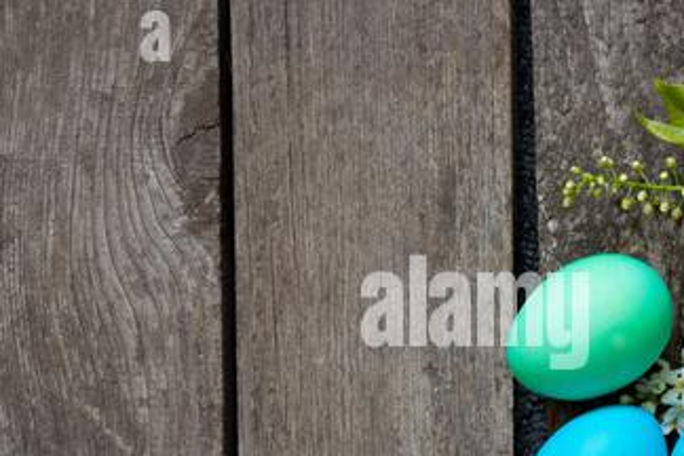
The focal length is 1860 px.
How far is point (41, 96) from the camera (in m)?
0.669
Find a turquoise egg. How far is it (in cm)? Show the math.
Pixel: (592, 328)
Edges: (514, 372), (663, 283)
Apparent span = √((663 - 514)² + (372 - 283)²) = 174 px
Physical span ≈ 5.7 cm
Depth = focal length · physical span / apparent span = 1860 · 5.7 / 174 = 60.9 cm
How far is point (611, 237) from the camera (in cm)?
64.6
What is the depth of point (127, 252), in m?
0.667
